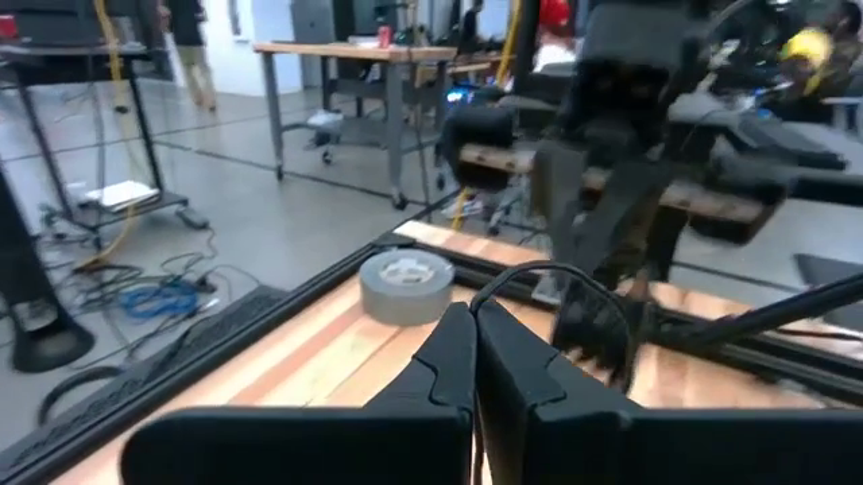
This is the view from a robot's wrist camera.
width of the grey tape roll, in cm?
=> Best guess: 12.3 cm.
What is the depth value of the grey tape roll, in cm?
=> It's about 63.5 cm away.
